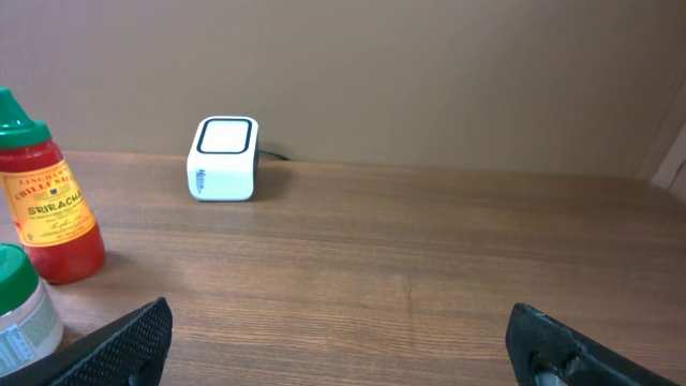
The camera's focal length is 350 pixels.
1. Would the bottle located at (x=58, y=229) have to move leftward in the image to sit directly above or below the white scanner?
no
2. To centre the jar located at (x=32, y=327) in the frame, would a right or left pan of the camera help?
left
3. If someone looked at this image through the back of the sheet, on which side of the bottle located at (x=58, y=229) would they see the white scanner, right or left?
left
4. If objects in the photo were listed from top to bottom, which of the jar or the white scanner would come later?
the jar
5. Would the camera flash's light be stronger by the time it reached the jar than at the white scanner?
yes
6. Compared with the white scanner, does the jar need the focus ring turned more toward infinity?
no
